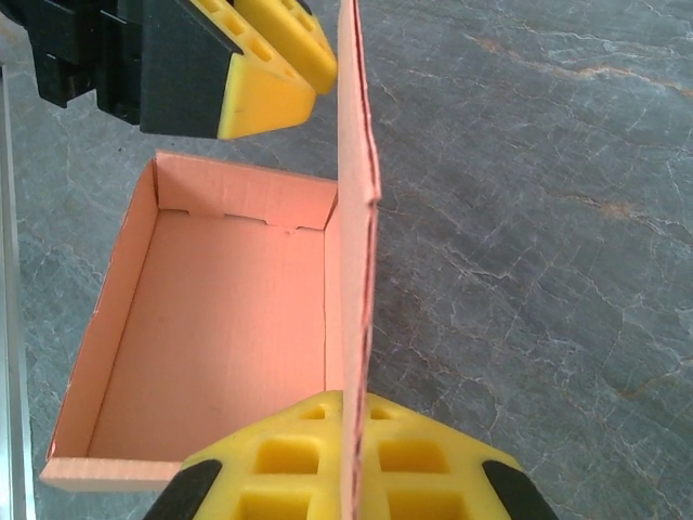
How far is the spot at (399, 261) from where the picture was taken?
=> 0.249 m
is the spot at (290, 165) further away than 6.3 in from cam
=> yep
